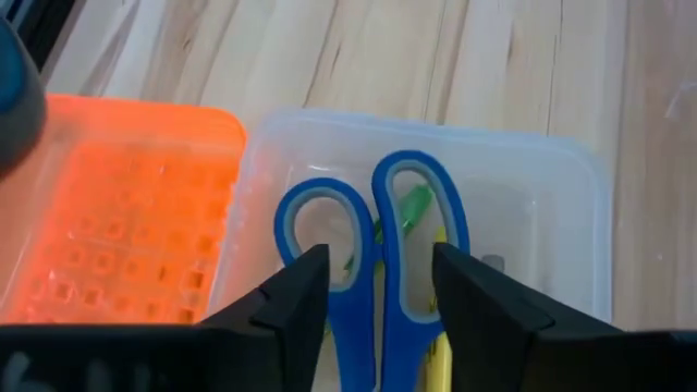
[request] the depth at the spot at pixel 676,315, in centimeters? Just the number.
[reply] 13.6
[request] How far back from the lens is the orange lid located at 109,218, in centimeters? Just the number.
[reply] 17.3
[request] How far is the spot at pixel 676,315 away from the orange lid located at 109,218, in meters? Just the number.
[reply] 0.252
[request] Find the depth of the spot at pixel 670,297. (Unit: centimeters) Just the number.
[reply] 13.8
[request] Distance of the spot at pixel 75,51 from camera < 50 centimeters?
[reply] yes
